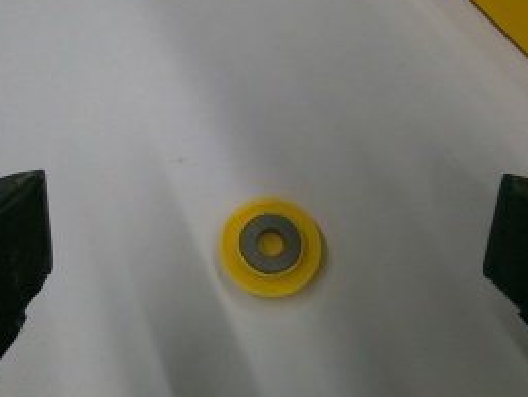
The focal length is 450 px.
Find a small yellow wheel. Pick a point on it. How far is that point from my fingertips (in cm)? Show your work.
Where the fingertips would meet: at (257, 177), depth: about 11.2 cm
Small yellow wheel: at (273, 238), depth: about 13.4 cm
Forward = object depth - fingertip depth = 13.4 - 11.2 = 2.2 cm
Right of the fingertips: about 0.6 cm
Down from the fingertips: about 2.0 cm
Straight-line distance = sqrt(forward^2 + right^2 + down^2) = sqrt(2.2^2 + 0.6^2 + 2.0^2) = 3.0 cm
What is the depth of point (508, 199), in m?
0.080
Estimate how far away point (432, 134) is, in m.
0.151
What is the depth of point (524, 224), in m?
0.078
